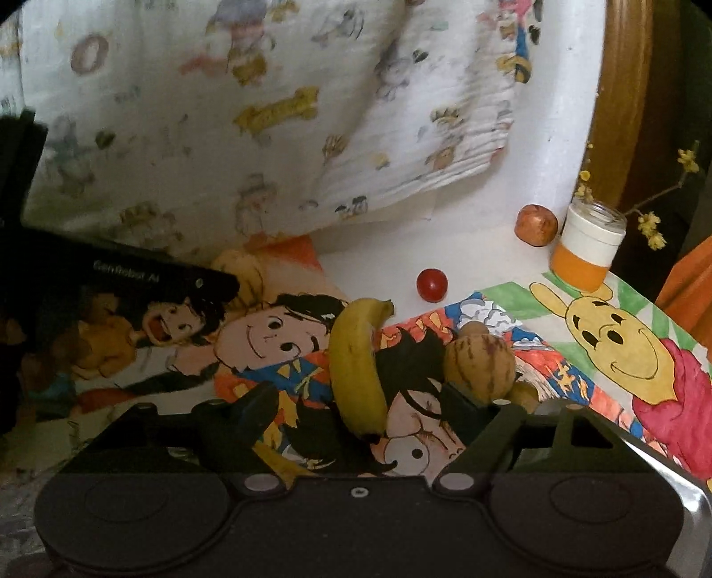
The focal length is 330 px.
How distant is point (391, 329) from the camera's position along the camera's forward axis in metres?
0.280

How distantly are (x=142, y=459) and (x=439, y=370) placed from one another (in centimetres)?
22.2

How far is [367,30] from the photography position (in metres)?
0.211

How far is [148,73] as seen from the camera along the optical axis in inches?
6.42

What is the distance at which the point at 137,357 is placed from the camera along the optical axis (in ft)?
0.734

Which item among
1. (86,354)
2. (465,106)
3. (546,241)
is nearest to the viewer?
(86,354)

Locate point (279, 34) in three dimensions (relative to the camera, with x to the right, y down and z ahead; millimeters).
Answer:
(-61, -211, 188)

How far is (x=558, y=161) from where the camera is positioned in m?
0.424

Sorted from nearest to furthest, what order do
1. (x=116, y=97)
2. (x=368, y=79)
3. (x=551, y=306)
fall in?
(x=116, y=97) < (x=368, y=79) < (x=551, y=306)

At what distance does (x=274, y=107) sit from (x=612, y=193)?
448 millimetres

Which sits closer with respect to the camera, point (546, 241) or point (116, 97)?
point (116, 97)

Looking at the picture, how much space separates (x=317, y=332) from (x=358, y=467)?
4.74 inches

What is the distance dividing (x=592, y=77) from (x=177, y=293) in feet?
1.876

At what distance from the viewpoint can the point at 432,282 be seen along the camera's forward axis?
307 millimetres

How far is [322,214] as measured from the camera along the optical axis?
32.1 centimetres

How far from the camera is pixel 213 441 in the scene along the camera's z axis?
2.76 inches

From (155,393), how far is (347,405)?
139 millimetres

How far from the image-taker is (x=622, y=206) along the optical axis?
0.365m

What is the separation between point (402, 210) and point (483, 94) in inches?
6.78

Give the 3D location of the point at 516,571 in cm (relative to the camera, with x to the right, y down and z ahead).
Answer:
(2.2, 3.7, 3.2)

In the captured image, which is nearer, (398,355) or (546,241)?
(398,355)

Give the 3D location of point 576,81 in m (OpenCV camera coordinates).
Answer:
(0.331, -0.342, 0.336)

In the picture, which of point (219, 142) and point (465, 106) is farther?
point (465, 106)
